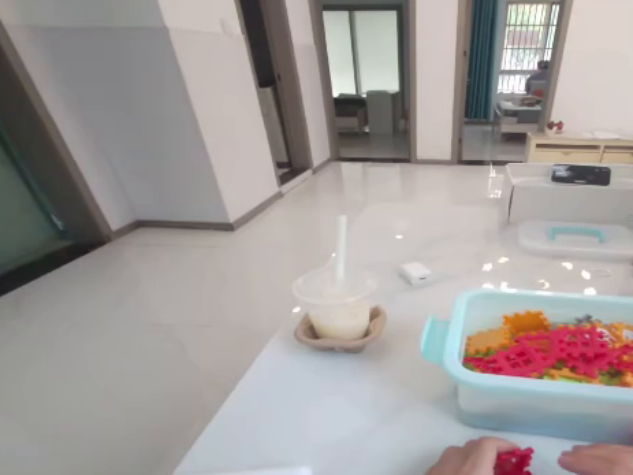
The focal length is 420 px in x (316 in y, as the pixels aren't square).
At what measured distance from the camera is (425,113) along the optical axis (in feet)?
12.812

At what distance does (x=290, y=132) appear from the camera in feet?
13.579

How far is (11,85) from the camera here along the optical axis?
2.404 meters

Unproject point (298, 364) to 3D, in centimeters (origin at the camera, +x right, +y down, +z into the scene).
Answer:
(-2.0, 21.1, 54.6)

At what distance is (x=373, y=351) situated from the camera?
0.550 meters

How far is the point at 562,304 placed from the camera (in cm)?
45.9

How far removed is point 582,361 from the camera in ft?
1.181

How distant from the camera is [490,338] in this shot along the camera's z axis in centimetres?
45.5

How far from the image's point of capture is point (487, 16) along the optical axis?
5.856 meters

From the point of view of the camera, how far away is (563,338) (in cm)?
38.8

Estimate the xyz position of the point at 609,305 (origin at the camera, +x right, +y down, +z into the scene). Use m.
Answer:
(0.342, 0.105, 0.428)

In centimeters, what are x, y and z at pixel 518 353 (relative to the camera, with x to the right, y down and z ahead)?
(20.7, 16.0, 39.5)
